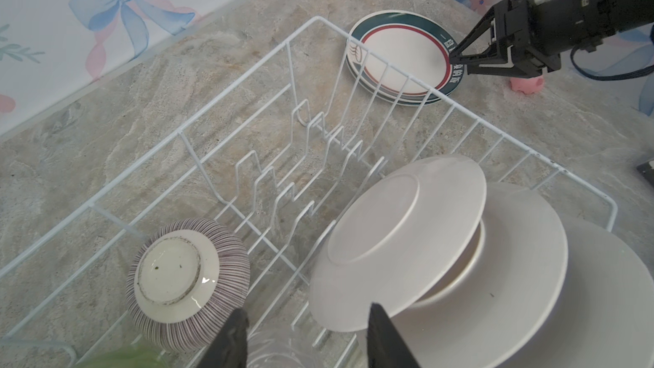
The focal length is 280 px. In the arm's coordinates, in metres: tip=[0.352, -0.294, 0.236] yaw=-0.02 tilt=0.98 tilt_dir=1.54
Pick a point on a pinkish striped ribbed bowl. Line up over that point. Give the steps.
Pinkish striped ribbed bowl: at (181, 336)
Where the gripper would land: (295, 330)
Gap right in the picture ≈ -0.094 m
Gap up in the picture ≈ -0.004 m
Picture right, in the arm's axes = (cos(yaw), sin(yaw)) = (cos(-0.02), sin(-0.02)) = (1.000, -0.020)
Picture up, in the arm's axes = (-sin(yaw), cos(yaw)) = (0.020, 1.000)
Move = gap right × picture right + gap up × picture up = -0.094 × (1.000, -0.020) + (-0.004) × (0.020, 1.000) = (-0.094, -0.002) m
Target = tip + move = (0.352, -0.294) + (-0.094, -0.002) = (0.258, -0.296) m
Length of the move = √((-0.094)² + (-0.002)²) = 0.094 m
Lined up to begin with (within 0.02 m)? 0.094 ≥ 0.02, so no
